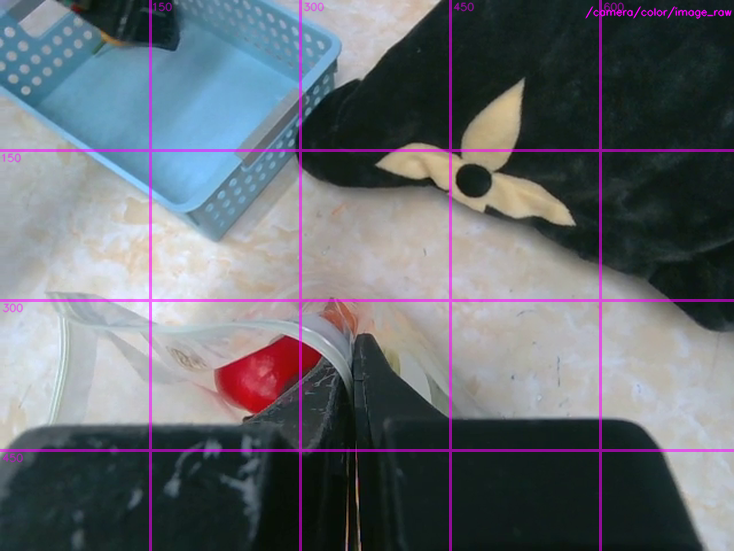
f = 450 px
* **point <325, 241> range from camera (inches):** 16.4
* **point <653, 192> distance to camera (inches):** 11.8
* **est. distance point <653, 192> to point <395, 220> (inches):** 8.1
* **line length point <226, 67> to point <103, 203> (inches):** 7.6
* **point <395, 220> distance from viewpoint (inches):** 16.6
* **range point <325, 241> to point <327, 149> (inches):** 3.3
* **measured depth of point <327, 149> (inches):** 15.2
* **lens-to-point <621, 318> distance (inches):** 15.2
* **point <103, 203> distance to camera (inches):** 17.2
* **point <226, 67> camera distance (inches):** 19.0
